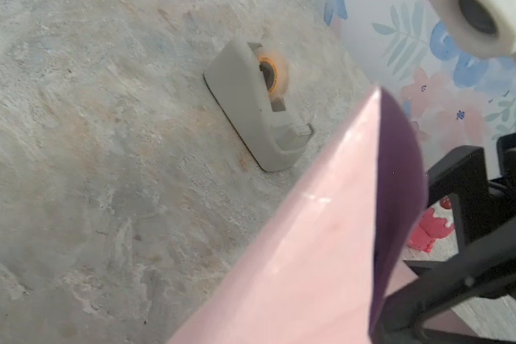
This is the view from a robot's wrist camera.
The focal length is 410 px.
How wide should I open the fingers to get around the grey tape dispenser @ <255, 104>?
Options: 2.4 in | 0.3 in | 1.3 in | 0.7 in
2.4 in
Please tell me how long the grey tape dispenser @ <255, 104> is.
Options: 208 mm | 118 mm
118 mm
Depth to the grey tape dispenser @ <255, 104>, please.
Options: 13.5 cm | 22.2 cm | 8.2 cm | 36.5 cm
36.5 cm
